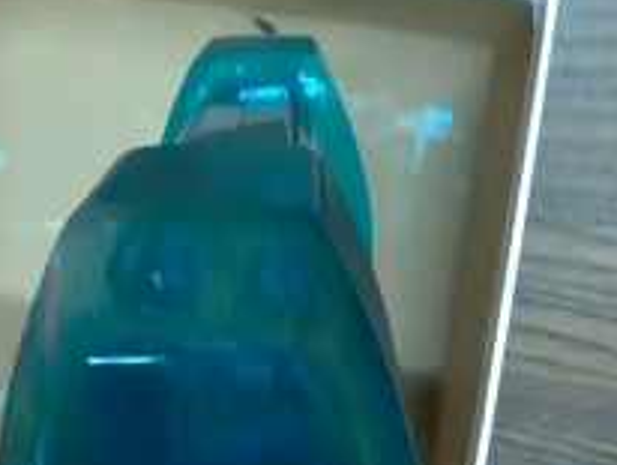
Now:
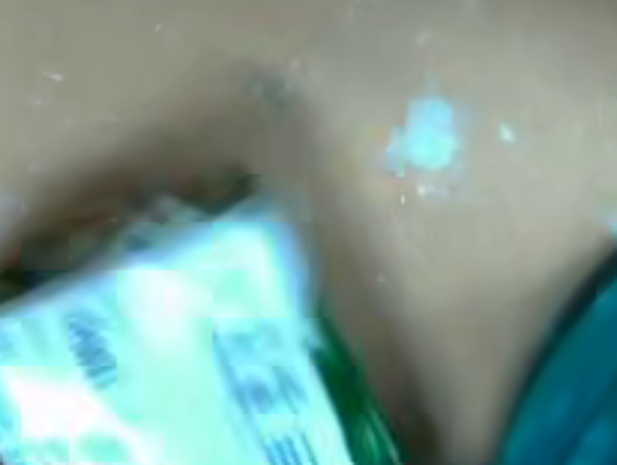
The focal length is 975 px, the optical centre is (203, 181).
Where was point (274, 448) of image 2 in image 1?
hidden
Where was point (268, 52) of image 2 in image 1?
[152, 116]
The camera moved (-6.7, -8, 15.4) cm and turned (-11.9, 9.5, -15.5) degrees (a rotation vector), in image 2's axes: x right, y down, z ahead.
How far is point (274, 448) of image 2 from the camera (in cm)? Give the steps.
Same point in image 1: hidden, so can't triangulate
Depth by eye ≈ 15.0 cm
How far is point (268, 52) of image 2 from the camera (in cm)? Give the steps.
Same point in image 1: (152, 116)
Lens distortion: small
Without the rotation = (152, 116) rotated by (11.9, -9.5, 15.5) degrees = (32, -130)
Disparity in x = 32 - 268 = -236 px
Pixels from centre = 32 - 203 = -171 px
Depth = (focal length × move right - pixels from centre × move ahead) / disparity = (975 × (-6.7) - (-171) × 15.4) / (-236) = (-6532.5 - (-2633.4)) / (-236) = -3899.1 / (-236) = 16.5 cm
